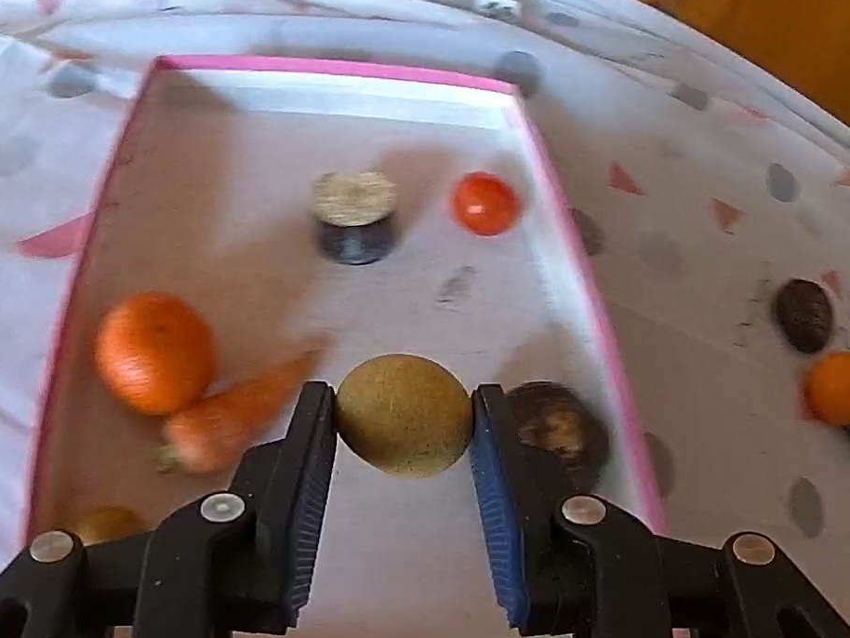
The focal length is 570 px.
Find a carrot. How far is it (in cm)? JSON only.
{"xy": [242, 411], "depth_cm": 16.7}
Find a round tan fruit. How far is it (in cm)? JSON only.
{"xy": [405, 430], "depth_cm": 10.5}
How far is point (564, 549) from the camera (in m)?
0.07
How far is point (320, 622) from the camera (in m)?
0.14
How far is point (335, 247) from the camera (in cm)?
22.5
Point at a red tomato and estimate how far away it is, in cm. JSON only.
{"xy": [484, 204], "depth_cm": 24.3}
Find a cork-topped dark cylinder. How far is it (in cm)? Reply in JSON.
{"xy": [355, 216], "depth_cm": 21.7}
